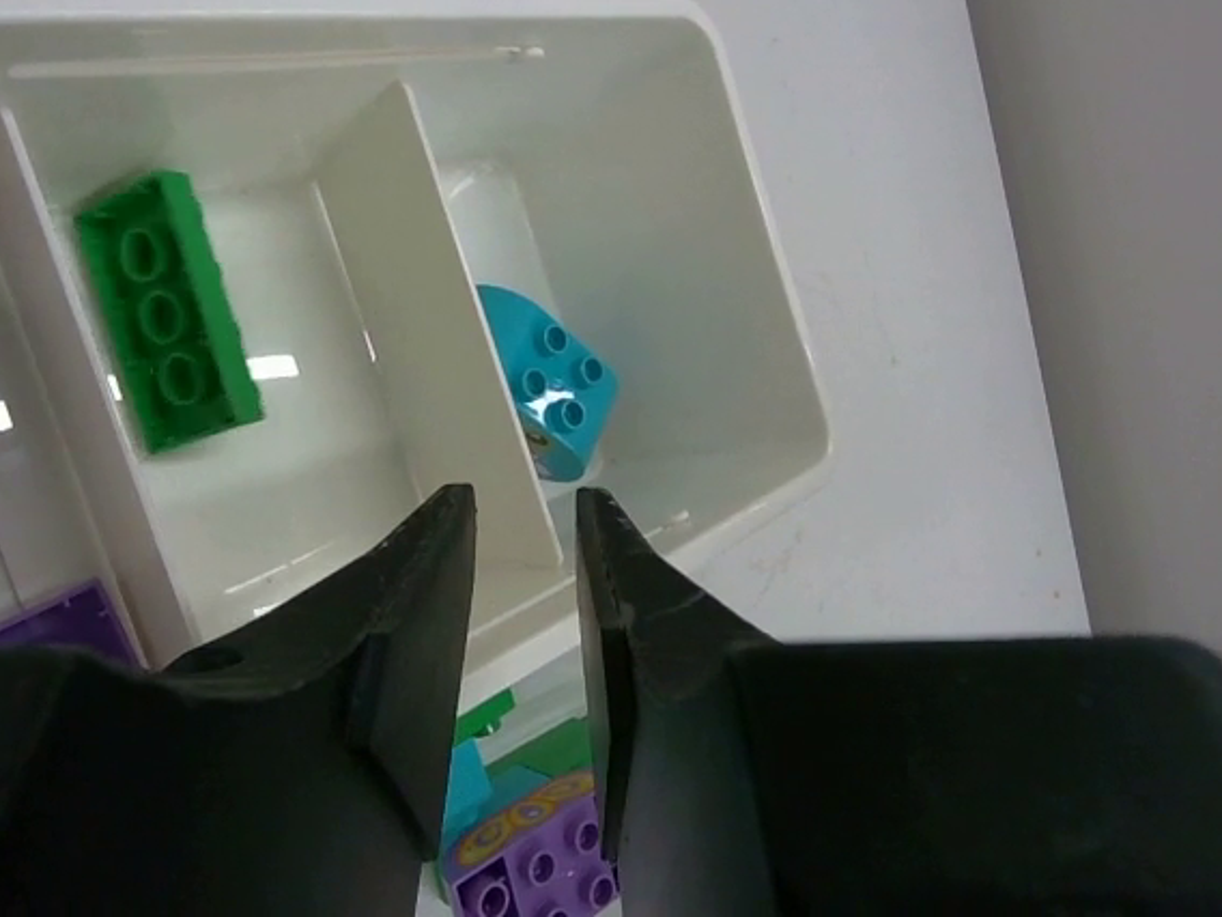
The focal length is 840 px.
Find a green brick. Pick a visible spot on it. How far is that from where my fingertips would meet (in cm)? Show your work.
Where the fingertips would meet: at (534, 504), depth ≈ 14.9 cm
Green brick: at (145, 244), depth ≈ 20.4 cm
Ahead = object depth − fingertip depth = 20.4 − 14.9 = 5.5 cm
Right of the fingertips ≈ -9.7 cm
Down from the fingertips ≈ -5.7 cm
Distance = √(ahead² + right² + down²) = √(5.5² + (-9.7)² + (-5.7)²) = 12.5 cm
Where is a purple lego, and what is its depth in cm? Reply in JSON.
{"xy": [532, 862], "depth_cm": 21.9}
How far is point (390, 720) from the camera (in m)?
0.081
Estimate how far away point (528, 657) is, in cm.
17.3
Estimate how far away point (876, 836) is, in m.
0.029
